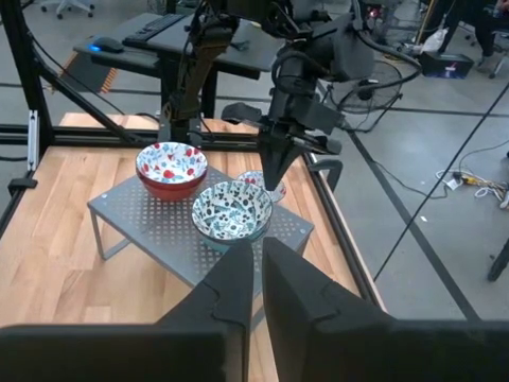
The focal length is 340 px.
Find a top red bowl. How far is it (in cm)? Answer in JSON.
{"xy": [171, 163], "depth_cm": 59.4}
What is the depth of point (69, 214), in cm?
74.6
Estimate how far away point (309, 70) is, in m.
0.46
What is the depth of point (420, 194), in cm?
230.0
